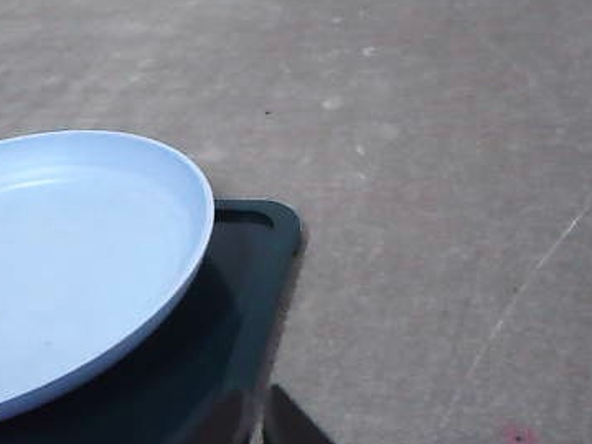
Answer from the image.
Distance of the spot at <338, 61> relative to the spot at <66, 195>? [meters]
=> 0.228 meters
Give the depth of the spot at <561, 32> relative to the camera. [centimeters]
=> 52.7 centimeters
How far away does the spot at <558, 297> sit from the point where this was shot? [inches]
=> 12.0 inches
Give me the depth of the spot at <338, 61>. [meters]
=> 0.520 meters
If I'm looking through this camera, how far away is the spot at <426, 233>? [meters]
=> 0.348 meters
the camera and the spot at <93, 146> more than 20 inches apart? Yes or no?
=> no
